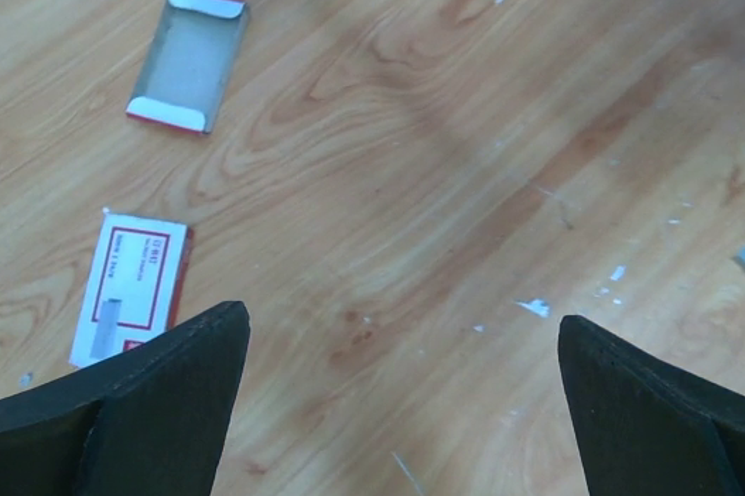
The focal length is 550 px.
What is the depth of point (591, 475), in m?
0.120
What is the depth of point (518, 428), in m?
0.245
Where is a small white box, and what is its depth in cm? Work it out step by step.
Location: (142, 255)
Edge pixels: (86, 285), (176, 306)
Size in the image = sqrt((176 - 86)^2 + (306 - 285)^2) = 92 px
Real size: about 4.0 cm
Distance = focal length * real size / size in the image = 550 * 4.0 / 92 = 23.9 cm
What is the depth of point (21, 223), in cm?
25.9
